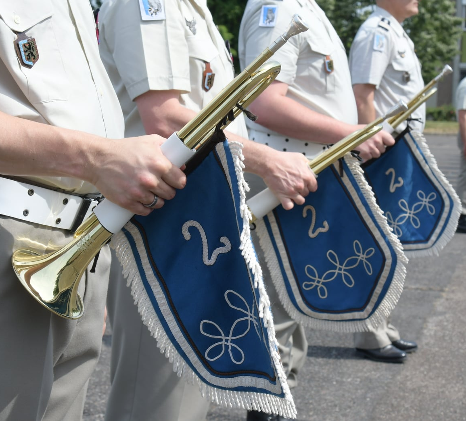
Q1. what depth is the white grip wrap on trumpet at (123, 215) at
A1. 1.24 meters

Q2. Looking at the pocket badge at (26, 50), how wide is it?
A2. 0.03 meters

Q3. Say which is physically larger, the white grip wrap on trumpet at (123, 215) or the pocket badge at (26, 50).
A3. The white grip wrap on trumpet

